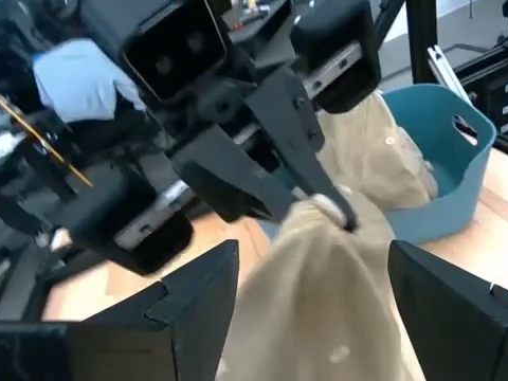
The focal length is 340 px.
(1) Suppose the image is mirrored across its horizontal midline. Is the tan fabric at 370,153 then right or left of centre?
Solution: Right
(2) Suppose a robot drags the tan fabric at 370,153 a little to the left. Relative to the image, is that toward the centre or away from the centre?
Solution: Toward the centre
